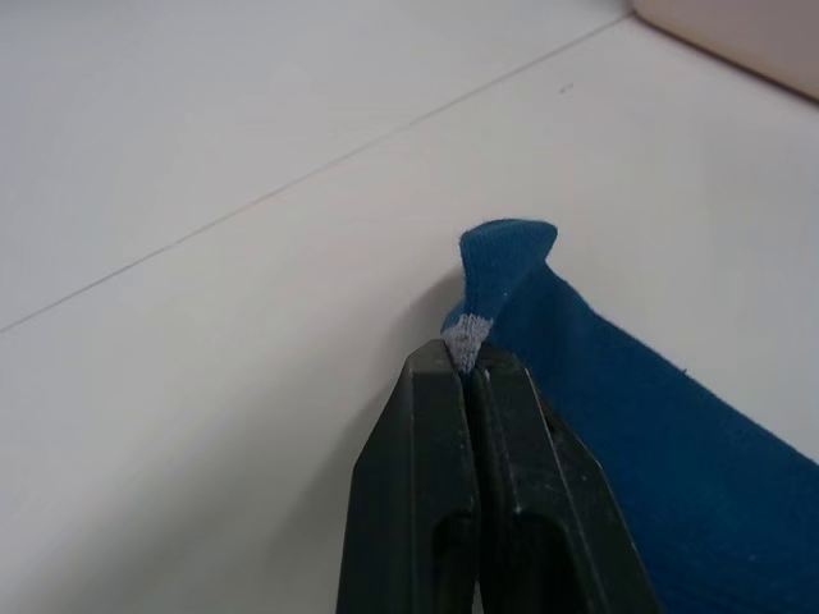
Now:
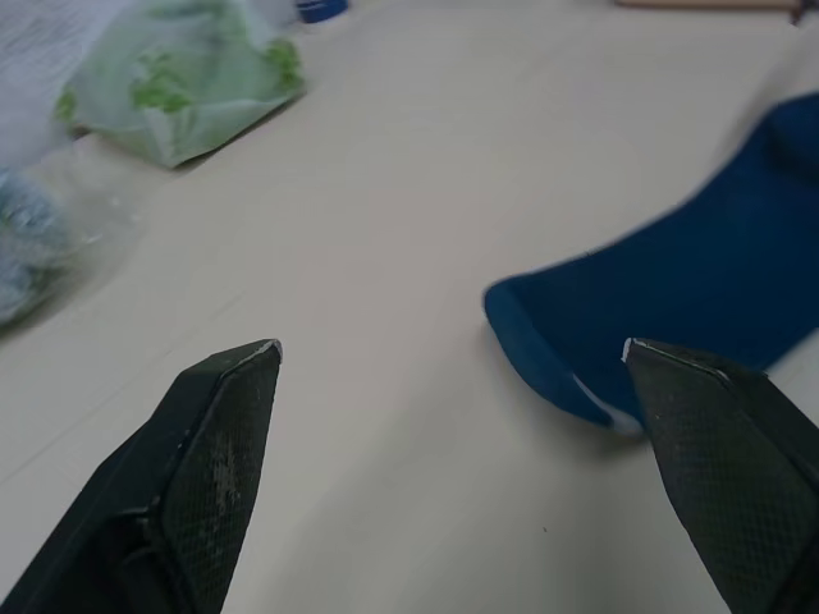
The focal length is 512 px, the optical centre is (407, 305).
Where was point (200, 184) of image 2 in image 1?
out of view
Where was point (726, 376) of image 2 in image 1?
on the gripper
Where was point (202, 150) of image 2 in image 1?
out of view
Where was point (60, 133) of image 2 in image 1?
out of view
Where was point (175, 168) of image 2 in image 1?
out of view
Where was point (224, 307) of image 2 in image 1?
out of view
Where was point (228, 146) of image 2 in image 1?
out of view
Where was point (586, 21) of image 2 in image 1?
[591, 20]
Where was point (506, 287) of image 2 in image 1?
moved
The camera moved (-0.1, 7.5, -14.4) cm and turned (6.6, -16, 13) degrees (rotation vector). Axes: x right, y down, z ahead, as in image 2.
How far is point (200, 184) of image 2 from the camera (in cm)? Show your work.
In image 1: out of view, so can't triangulate
Estimated depth ≈ 38.1 cm
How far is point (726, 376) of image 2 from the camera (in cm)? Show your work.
In image 1: it moves with the camera, so can't triangulate
Estimated depth ≈ 7.3 cm
